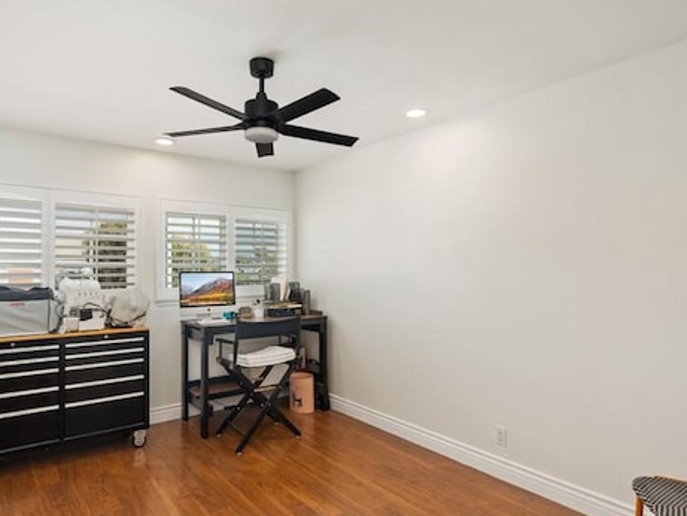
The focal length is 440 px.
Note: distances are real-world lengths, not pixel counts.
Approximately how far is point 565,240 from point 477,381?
1.07 metres

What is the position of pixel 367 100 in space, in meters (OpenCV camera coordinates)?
(0.14, -0.99, 2.87)

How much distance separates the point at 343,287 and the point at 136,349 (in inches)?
72.8

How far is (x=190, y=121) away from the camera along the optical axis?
3.12m

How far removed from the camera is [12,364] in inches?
106

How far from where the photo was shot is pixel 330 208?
4305mm

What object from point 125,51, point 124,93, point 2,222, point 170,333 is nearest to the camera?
point 125,51

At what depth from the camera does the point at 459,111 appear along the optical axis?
10.1ft

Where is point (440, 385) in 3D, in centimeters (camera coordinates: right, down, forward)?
(70, 93, 323)

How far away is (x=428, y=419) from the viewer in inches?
130

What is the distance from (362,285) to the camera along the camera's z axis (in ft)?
12.9

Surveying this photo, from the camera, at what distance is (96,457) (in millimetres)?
2975

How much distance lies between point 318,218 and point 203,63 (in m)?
2.28

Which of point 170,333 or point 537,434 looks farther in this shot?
point 170,333

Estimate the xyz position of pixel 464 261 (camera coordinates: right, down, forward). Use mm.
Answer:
(822, 32, 3100)

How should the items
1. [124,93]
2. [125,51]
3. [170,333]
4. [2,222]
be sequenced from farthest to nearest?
1. [170,333]
2. [2,222]
3. [124,93]
4. [125,51]

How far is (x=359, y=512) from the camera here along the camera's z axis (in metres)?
2.36

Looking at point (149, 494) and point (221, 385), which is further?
point (221, 385)

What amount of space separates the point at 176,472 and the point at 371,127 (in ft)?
9.09

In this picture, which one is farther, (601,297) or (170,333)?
(170,333)

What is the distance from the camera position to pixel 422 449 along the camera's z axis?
10.7 feet

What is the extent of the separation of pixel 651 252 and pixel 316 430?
263cm

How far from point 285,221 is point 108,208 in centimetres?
172
